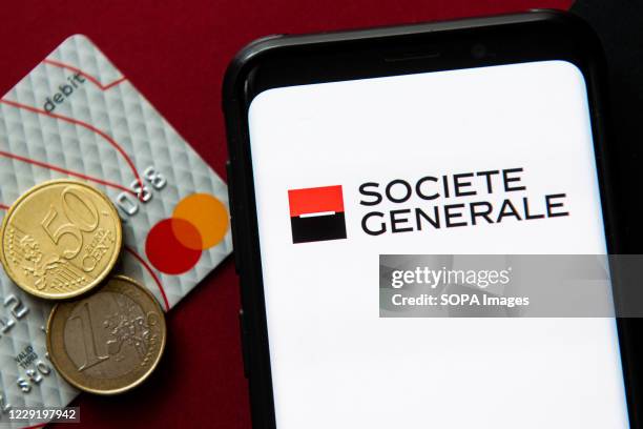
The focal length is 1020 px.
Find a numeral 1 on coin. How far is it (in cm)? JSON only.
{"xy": [88, 339], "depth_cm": 19.9}
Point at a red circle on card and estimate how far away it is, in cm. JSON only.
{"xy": [172, 246], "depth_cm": 20.0}
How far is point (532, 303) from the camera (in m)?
0.18
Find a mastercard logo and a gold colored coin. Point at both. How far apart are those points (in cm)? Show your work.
Mastercard logo: at (187, 233), depth: about 20.0 cm
Gold colored coin: at (107, 338), depth: about 20.0 cm
Offset in the image plane: about 2.6 cm
Depth offset = 20.0 - 20.0 = 0.0 cm
Total distance = sqrt(offset in the image plane^2 + depth offset^2) = sqrt(2.6^2 + 0.0^2) = 2.6 cm
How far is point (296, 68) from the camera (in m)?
0.18
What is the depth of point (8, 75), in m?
0.20
